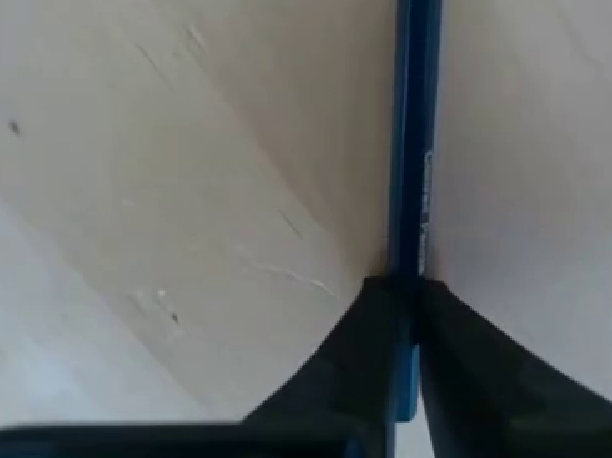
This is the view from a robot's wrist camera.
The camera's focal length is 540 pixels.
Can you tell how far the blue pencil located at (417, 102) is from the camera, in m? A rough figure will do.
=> 0.07
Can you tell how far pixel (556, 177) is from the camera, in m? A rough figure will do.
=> 0.07
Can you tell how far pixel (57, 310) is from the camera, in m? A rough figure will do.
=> 0.09
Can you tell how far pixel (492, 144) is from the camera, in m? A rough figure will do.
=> 0.07
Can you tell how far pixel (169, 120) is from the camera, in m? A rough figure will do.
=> 0.07
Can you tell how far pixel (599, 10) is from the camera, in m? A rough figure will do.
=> 0.06
